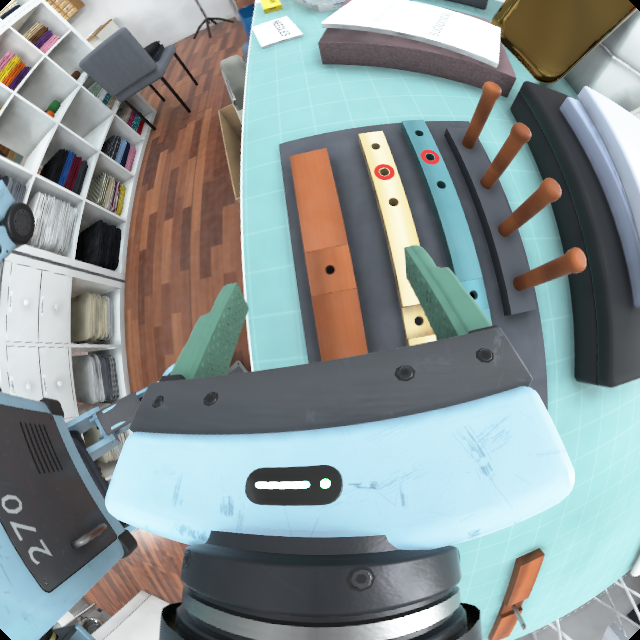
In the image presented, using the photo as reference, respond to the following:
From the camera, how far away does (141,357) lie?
3.946ft

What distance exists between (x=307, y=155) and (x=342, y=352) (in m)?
0.224

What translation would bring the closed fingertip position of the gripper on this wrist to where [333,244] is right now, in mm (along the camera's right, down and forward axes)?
(12, -50, 105)

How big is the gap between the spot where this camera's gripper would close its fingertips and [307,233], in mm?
128

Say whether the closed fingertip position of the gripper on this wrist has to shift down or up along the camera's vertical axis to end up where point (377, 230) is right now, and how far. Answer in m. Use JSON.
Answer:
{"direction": "up", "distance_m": 0.071}

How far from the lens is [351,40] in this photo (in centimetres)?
25.3

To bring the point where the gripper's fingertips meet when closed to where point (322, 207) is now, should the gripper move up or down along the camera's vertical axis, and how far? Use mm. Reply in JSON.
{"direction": "up", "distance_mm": 92}

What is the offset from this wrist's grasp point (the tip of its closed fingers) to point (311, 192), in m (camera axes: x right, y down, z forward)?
(-0.010, -0.112, 0.113)

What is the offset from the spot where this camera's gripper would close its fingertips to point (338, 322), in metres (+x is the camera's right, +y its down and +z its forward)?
(0.016, 0.026, 0.098)

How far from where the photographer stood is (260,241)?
0.972 feet

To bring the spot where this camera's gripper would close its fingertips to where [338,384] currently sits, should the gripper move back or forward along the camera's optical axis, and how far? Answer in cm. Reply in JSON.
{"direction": "back", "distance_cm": 9.0}

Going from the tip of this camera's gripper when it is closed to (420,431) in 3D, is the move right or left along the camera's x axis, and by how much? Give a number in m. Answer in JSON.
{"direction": "right", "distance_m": 0.019}

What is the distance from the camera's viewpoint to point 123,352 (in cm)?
120.4

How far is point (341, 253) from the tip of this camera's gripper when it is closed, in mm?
112

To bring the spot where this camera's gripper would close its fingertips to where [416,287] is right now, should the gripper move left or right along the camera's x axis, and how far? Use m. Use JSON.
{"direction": "right", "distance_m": 0.047}

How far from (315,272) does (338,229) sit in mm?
50

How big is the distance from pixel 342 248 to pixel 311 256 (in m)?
0.031

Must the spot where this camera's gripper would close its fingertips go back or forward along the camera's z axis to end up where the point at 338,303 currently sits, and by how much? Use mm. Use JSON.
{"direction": "forward", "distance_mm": 99}

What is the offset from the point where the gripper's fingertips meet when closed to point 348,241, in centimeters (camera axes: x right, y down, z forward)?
(2.9, -5.9, 12.3)

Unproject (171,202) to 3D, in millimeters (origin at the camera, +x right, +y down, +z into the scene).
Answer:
(-837, -662, 1251)
